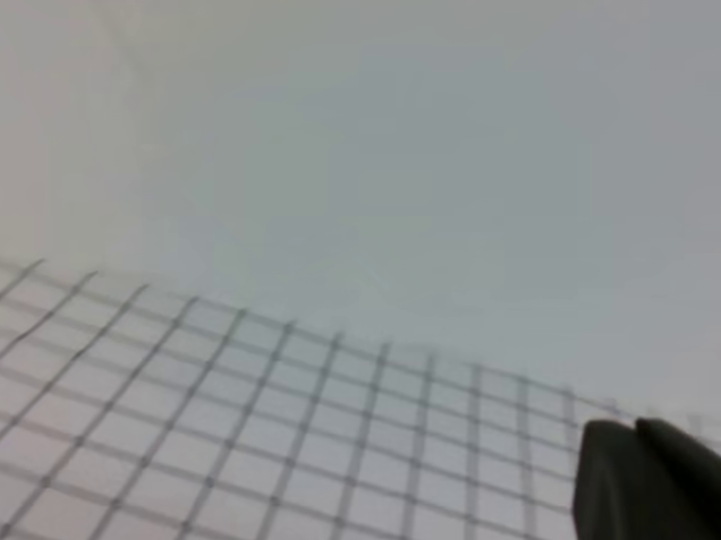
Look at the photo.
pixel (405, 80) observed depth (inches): 21.8
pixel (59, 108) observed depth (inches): 22.8
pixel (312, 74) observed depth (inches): 21.9
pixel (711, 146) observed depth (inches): 22.5
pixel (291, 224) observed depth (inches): 24.7
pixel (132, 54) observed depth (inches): 21.8
